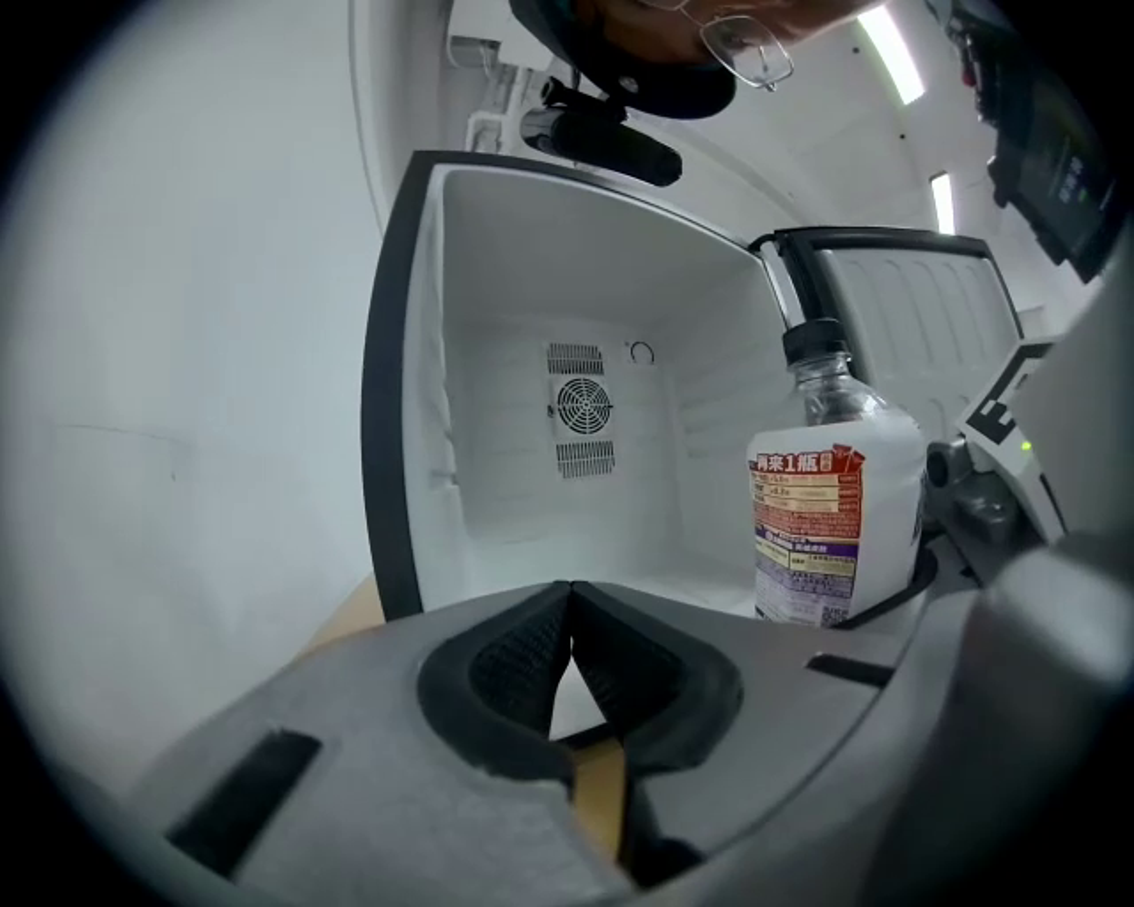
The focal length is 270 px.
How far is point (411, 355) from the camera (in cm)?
12.4
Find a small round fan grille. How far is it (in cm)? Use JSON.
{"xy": [585, 404], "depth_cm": 38.1}
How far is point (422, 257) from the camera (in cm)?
12.8
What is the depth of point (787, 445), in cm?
9.1
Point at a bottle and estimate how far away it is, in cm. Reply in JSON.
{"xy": [812, 521], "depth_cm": 8.0}
